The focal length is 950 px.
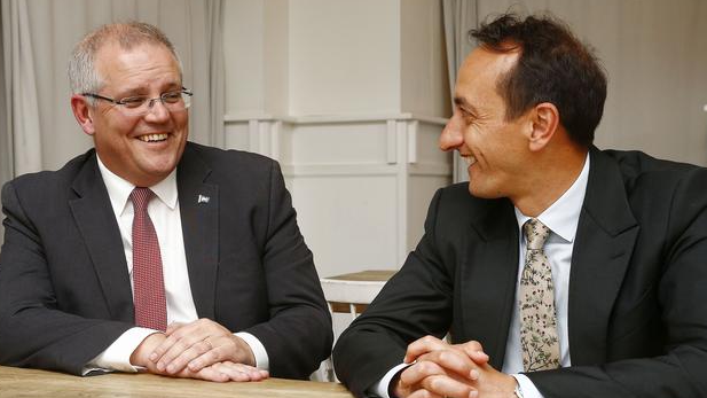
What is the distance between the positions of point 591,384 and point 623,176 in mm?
582

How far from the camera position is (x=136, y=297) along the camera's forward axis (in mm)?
2341

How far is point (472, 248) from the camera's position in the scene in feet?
6.78

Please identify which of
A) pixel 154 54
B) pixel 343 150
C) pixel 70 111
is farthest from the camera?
pixel 343 150

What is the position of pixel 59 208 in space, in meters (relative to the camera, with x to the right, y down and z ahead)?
(-0.74, 0.02, 2.40)

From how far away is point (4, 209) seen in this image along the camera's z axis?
96.6 inches

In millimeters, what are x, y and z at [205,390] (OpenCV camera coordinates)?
(-267, 346, 1726)

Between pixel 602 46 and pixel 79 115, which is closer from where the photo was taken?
pixel 79 115

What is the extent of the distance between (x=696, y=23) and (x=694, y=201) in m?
4.57

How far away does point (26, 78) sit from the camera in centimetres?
424

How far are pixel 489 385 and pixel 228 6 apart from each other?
4.53m

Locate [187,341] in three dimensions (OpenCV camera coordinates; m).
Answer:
(-0.33, 0.29, 1.92)

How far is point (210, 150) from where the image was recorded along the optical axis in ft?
8.49

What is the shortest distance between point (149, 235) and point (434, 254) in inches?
28.6

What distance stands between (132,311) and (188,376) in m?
0.50

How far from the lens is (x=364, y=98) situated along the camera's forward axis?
5757 millimetres

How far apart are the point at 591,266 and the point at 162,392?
855 millimetres

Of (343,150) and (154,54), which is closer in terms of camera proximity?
(154,54)

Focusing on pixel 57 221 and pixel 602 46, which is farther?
pixel 602 46

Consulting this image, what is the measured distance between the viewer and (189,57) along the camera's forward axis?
5.52 metres

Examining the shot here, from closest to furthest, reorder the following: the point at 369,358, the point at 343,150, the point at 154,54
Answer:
the point at 369,358
the point at 154,54
the point at 343,150

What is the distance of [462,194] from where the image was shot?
2201 mm

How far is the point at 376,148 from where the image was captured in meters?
5.74
